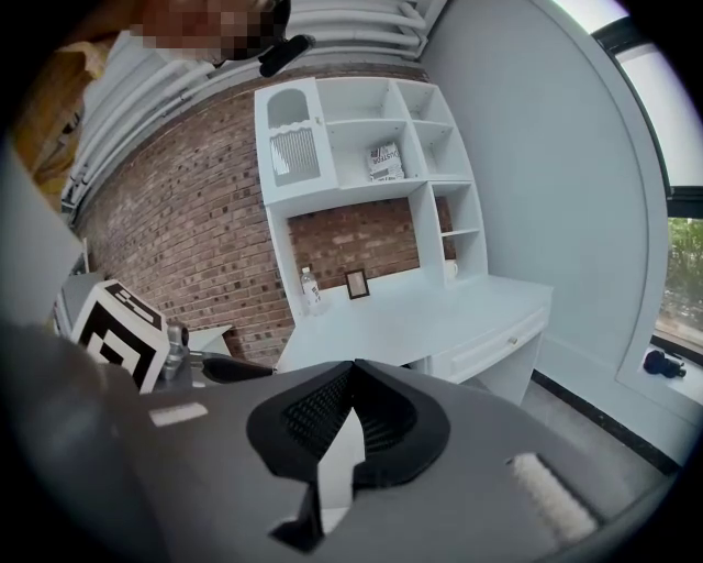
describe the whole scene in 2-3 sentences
A white desk with a hutch of open shelves and one glass-fronted cabinet door stands against a red brick wall, next to a plain pale wall and a window. A few small items sit on the furniture, and white pipes run along the top of the brick wall. Dark gripper parts fill the bottom of the frame, and a block with a black and white marker pattern is on the left.

distance from camera to the bottle located at column 310, row 291?
71.9 cm.

For this image, determine the depth of point column 465, row 211.
77.1 cm.

Depth to point column 253, row 143, please.
77.2 cm.

Distance of the bottle located at column 310, row 291 relative to point column 395, row 262?
55.6 cm.

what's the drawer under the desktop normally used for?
It's for storing small things like stationery and papers.

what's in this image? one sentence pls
A fisheye view from a gripper camera looking at a white desk with a shelving hutch against a brick wall, with a window on the right.

